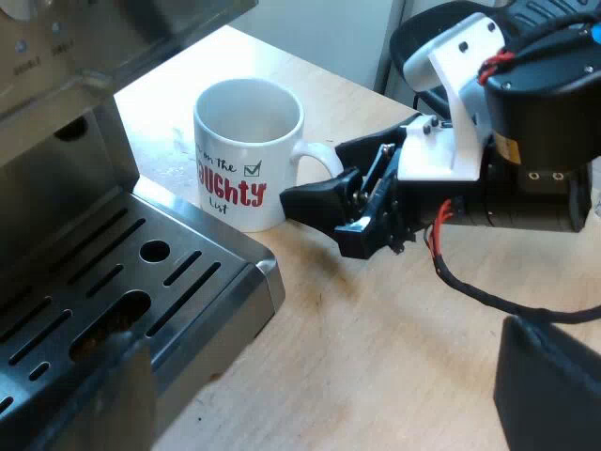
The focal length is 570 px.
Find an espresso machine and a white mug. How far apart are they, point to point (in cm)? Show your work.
Espresso machine: at (66, 178), depth ~ 35.1 cm
White mug: at (246, 150), depth ~ 39.1 cm
Difference in the image plane ~ 10.8 cm
Depth difference = 39.1 - 35.1 = 4.0 cm
Distance = sqrt(difference in the image plane**2 + depth difference**2) = sqrt(10.8**2 + 4.0**2) = 11.5 cm
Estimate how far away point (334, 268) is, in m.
0.448
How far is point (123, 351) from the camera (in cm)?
10.3
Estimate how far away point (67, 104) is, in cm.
18.1
